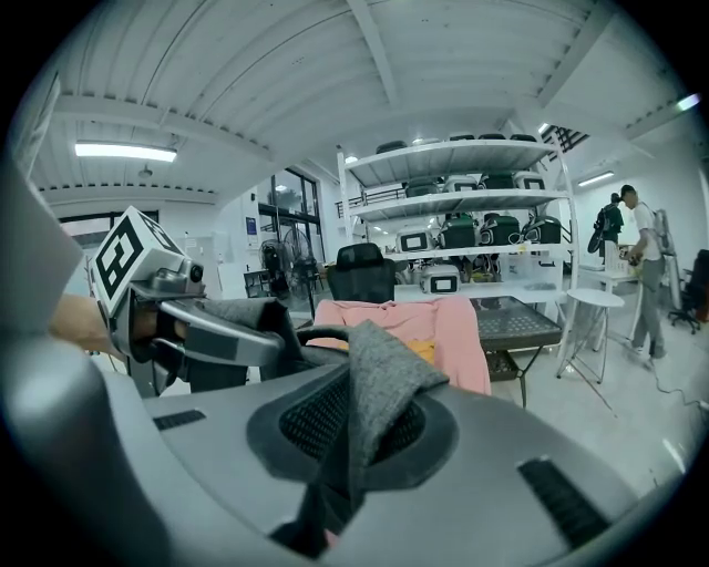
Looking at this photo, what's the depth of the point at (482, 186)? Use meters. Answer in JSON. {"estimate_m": 1.18}
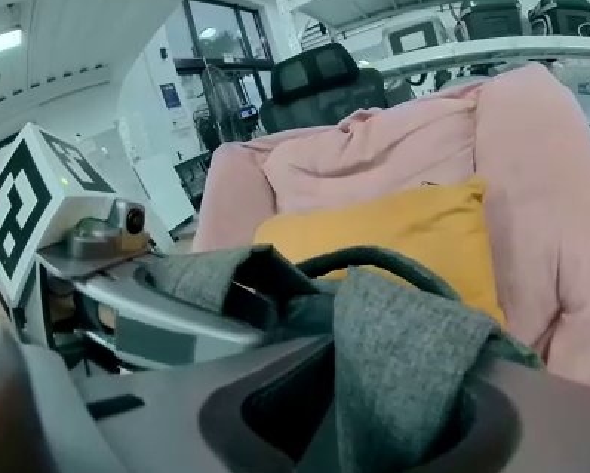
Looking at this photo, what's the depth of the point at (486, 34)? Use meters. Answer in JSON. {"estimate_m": 0.52}
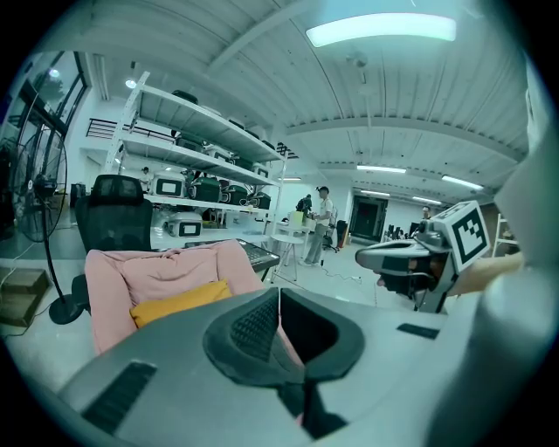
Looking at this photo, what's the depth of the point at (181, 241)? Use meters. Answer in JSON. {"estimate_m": 1.05}
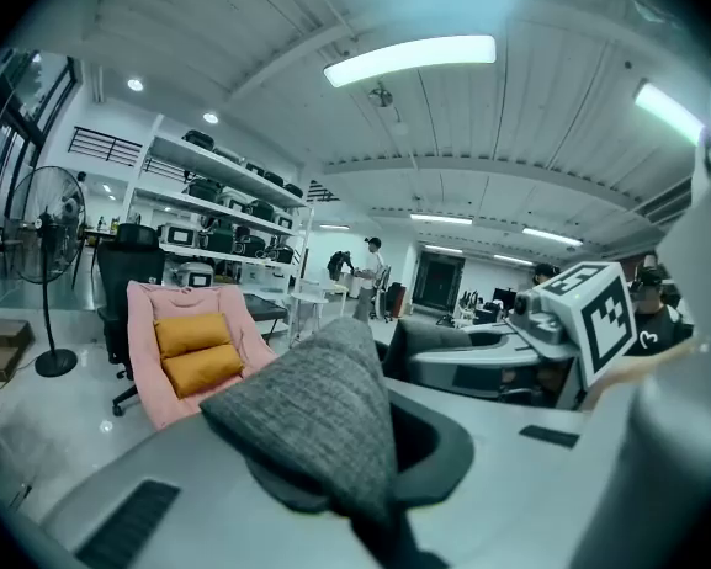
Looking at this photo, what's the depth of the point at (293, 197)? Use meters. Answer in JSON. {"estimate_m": 2.14}
